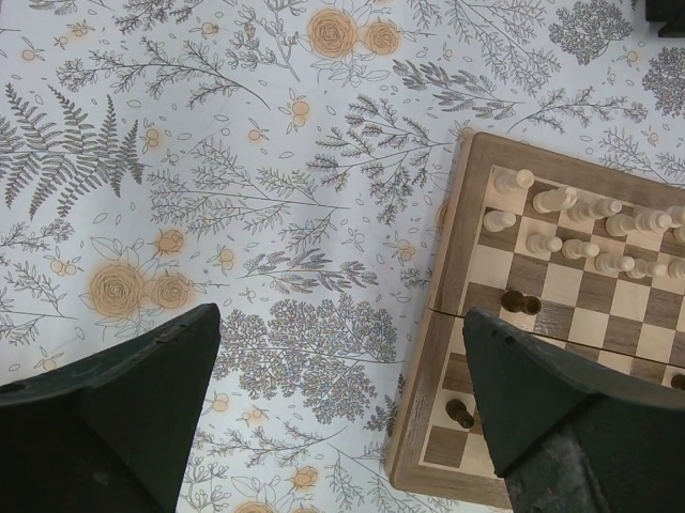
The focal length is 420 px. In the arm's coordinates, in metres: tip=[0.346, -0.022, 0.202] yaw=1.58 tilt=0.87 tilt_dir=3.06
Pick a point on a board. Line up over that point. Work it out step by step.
Board: at (622, 321)
Where the gripper would land: (316, 284)
Error right in the picture ≈ 0.248 m
Error up in the picture ≈ -0.028 m
Picture right, in the arm's axes = (cos(yaw), sin(yaw)) = (cos(1.58), sin(1.58)) = (-0.009, 1.000)
Picture up, in the arm's axes = (-sin(yaw), cos(yaw)) = (-1.000, -0.009)
Move = error right × picture right + error up × picture up = 0.248 × (-0.009, 1.000) + (-0.028) × (-1.000, -0.009) = (0.026, 0.248) m
Goal = tip + move = (0.346, -0.022) + (0.026, 0.248) = (0.372, 0.226) m
Length of the move = √(0.026² + 0.248²) = 0.249 m
Lined up before the move (within 0.02 m)? 0.249 ≥ 0.02, so no
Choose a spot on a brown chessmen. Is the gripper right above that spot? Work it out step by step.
Brown chessmen: at (515, 301)
Where the gripper would land: (316, 284)
Error right in the picture ≈ 0.145 m
Error up in the picture ≈ -0.010 m
Picture right, in the arm's axes = (cos(yaw), sin(yaw)) = (cos(1.58), sin(1.58)) = (-0.009, 1.000)
Picture up, in the arm's axes = (-sin(yaw), cos(yaw)) = (-1.000, -0.009)
Move = error right × picture right + error up × picture up = 0.145 × (-0.009, 1.000) + (-0.010) × (-1.000, -0.009) = (0.009, 0.145) m
Goal = tip + move = (0.346, -0.022) + (0.009, 0.145) = (0.355, 0.123) m
Length of the move = √(0.009² + 0.145²) = 0.145 m
Lined up (within 0.02 m)? 0.145 ≥ 0.02, so no
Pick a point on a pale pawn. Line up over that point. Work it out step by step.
Pale pawn: at (498, 219)
Where the gripper would land: (316, 284)
Error right in the picture ≈ 0.130 m
Error up in the picture ≈ 0.051 m
Picture right, in the arm's axes = (cos(yaw), sin(yaw)) = (cos(1.58), sin(1.58)) = (-0.009, 1.000)
Picture up, in the arm's axes = (-sin(yaw), cos(yaw)) = (-1.000, -0.009)
Move = error right × picture right + error up × picture up = 0.130 × (-0.009, 1.000) + 0.051 × (-1.000, -0.009) = (-0.052, 0.130) m
Goal = tip + move = (0.346, -0.022) + (-0.052, 0.130) = (0.294, 0.108) m
Length of the move = √((-0.052)² + 0.130²) = 0.140 m
Lined up before the move (within 0.02 m)? 0.140 ≥ 0.02, so no
